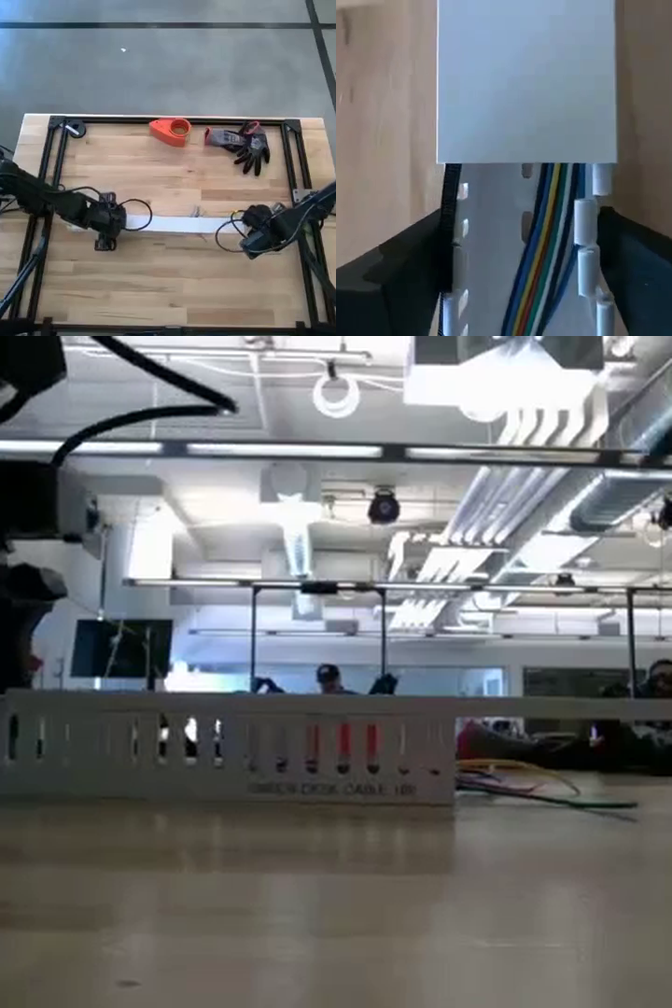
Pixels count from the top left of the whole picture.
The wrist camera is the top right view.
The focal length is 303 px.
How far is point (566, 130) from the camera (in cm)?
8.5
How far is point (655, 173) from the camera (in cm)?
12.9
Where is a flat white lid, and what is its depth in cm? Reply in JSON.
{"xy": [526, 78], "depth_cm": 8.5}
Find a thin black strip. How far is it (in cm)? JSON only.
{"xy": [450, 220], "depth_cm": 9.5}
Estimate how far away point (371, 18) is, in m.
0.151
